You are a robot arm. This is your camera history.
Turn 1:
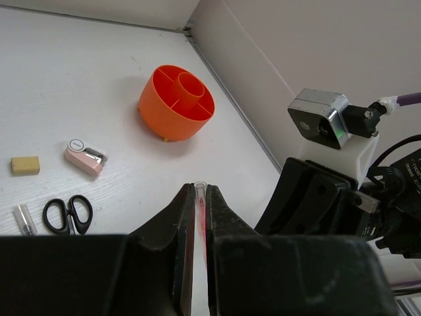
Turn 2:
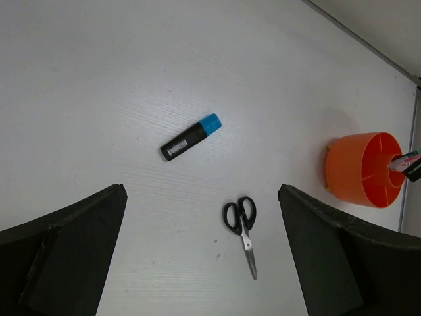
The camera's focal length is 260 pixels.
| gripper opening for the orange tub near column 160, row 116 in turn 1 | 5.4 inches |
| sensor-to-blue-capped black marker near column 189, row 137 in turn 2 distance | 15.3 inches |
